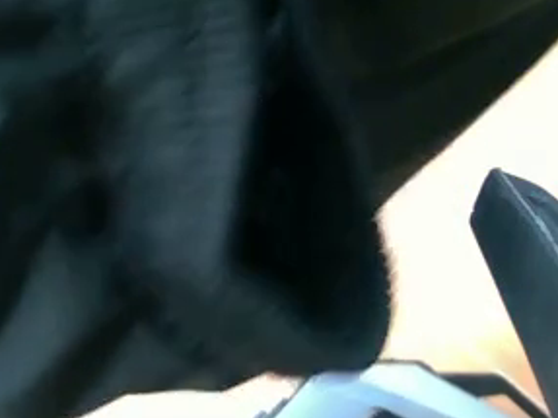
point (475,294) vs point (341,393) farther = point (475,294)
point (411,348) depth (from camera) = 124.5 cm
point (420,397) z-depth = 96.3 cm
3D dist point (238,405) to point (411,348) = 35.1 cm
